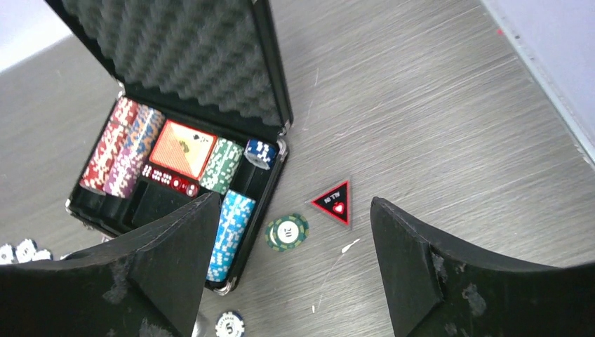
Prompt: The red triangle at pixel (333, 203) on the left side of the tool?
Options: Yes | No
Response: No

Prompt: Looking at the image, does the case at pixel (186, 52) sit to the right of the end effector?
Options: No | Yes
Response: No

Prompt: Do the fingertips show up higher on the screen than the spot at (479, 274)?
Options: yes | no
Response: yes

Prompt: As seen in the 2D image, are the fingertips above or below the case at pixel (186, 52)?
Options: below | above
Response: below

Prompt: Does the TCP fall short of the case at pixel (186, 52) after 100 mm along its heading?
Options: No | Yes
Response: Yes

